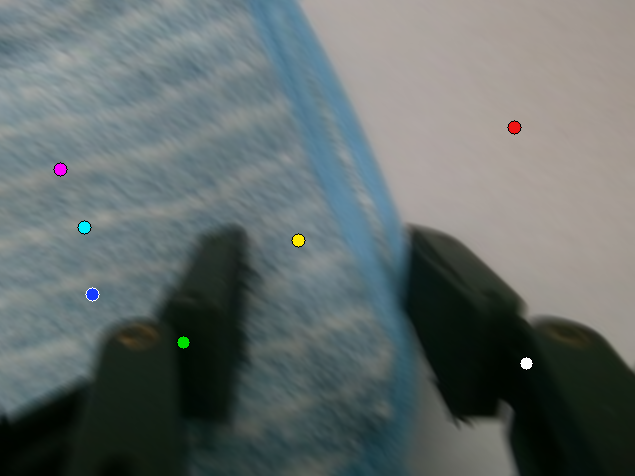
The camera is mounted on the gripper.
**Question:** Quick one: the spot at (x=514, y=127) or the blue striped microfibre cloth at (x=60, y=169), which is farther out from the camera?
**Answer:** The spot at (x=514, y=127)

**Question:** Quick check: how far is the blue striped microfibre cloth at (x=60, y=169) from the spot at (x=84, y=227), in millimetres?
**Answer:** 14 mm

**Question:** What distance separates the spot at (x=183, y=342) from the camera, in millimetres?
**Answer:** 67 mm

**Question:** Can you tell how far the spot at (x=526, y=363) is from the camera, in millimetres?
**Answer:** 67 mm

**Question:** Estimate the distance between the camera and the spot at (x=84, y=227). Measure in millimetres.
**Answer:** 85 mm

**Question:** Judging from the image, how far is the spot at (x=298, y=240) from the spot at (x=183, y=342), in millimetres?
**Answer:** 33 mm

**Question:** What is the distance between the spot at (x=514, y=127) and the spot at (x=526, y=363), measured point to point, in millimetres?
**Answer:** 90 mm

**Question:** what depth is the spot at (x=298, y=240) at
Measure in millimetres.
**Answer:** 90 mm

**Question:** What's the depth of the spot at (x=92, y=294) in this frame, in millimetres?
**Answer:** 83 mm

